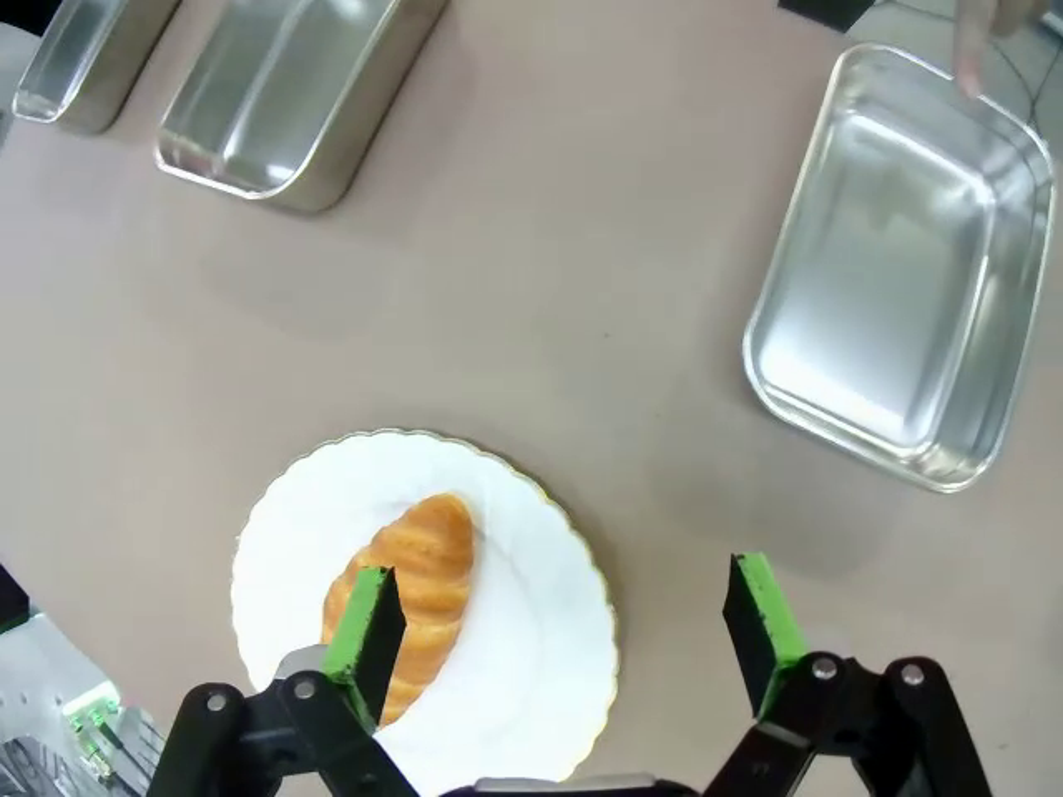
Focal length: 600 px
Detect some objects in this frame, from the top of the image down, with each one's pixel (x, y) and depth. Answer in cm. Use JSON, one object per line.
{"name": "golden brown croissant", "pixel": [429, 548], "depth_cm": 27.0}
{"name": "white plate", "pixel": [527, 688], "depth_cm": 28.4}

